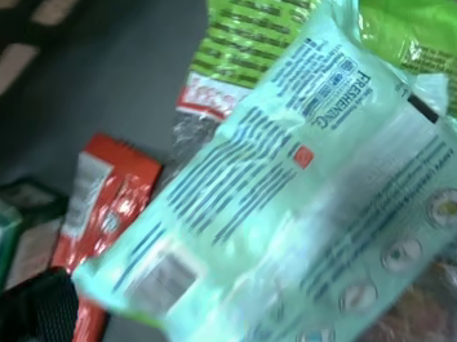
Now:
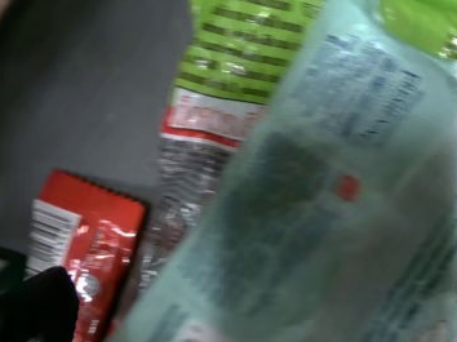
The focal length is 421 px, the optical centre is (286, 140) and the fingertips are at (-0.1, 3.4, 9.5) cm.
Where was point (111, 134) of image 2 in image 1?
[142, 107]
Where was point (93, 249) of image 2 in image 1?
[118, 196]
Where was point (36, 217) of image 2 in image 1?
[80, 167]
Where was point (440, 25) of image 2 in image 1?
[402, 33]
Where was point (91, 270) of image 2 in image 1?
[114, 212]
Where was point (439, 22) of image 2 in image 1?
[401, 31]
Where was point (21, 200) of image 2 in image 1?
[71, 154]
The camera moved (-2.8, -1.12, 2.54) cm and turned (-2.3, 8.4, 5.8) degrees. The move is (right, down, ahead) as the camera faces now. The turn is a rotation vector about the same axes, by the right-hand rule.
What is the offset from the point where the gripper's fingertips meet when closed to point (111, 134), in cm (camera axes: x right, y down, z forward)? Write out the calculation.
Same point in image 1: (142, 107)
Lens distortion: small
With the camera's turn undone = (142, 107) rotated by (2.3, -8.4, -5.8) degrees = (65, 106)
Disparity in x = 65 - 111 = -46 px
Pixels from centre = 65 - 286 = -221 px
Depth = (focal length × move right - pixels from centre × move ahead) / disparity = (421 × (-2.8) - (-221) × 2.54) / (-46) = (-1178.8 - (-561.34)) / (-46) = -617.46 / (-46) = 13.4 cm
Right of the camera = (x - centre x) × depth / focal length = (111 - 286) × 13.4 / 421 = -5.6 cm
Down from the camera = (y - centre y) × depth / focal length = (134 - 140) × 13.4 / 421 = -0.2 cm
Offset = (right, down, depth) - fingertips = (-5.6, -0.2, 13.4) - (-0.1, 3.4, 9.5) = (-5.5, -3.6, 3.9) cm
Would the fingertips close on that exact spot? no
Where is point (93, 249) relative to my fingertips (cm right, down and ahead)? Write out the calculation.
Same point in image 1: (118, 196)
Lens distortion: small
With the camera's turn undone = (118, 196) rotated by (2.3, -8.4, -5.8) degrees = (49, 203)
Disparity in y = 203 - 249 = -46 px
Pixels from centre = 203 - 140 = 63 px
Depth = (focal length × move down - pixels from centre × move ahead) / disparity = (421 × (-1.12) - 63 × 2.54) / (-46) = (-471.52 - 160.02) / (-46) = -631.54 / (-46) = 13.7 cm
Right of the camera = (x - centre x) × depth / focal length = (93 - 286) × 13.7 / 421 = -6.3 cm
Down from the camera = (y - centre y) × depth / focal length = (249 - 140) × 13.7 / 421 = 3.5 cm
Offset = (right, down, depth) - fingertips = (-6.3, 3.5, 13.7) - (-0.1, 3.4, 9.5) = (-6.2, 0.1, 4.2) cm
Would the fingertips close on that exact spot? no
